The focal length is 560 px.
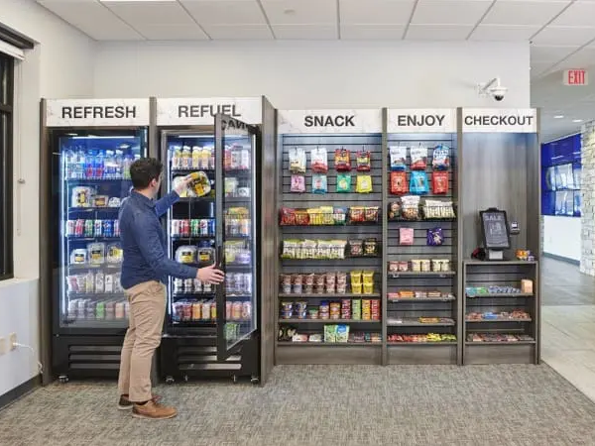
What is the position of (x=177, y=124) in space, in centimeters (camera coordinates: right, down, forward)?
(-104, -86, 490)

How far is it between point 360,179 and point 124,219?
2430 mm

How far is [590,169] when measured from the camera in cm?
1168

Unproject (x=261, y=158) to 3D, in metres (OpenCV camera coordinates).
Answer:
(-0.31, -0.55, 4.81)

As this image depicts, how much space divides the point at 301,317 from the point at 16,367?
8.06 feet

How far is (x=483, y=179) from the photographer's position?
584 centimetres

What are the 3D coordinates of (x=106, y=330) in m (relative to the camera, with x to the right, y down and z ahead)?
(-1.64, 0.92, 4.86)

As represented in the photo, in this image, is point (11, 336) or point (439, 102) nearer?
point (11, 336)

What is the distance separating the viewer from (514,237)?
5.81 metres

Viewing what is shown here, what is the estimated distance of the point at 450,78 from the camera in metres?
5.91

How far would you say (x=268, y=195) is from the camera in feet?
16.4

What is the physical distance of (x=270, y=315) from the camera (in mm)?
5154

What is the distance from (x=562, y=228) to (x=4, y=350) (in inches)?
534

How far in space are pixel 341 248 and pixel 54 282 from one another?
8.51 feet

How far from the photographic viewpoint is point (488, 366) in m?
5.25

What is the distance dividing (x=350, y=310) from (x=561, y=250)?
11248mm

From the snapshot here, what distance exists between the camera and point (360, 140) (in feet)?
18.8

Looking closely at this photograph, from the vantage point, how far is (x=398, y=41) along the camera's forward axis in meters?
5.90

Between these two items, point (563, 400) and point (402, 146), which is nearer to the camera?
point (563, 400)

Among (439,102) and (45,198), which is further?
(439,102)

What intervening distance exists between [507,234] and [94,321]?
3.94m
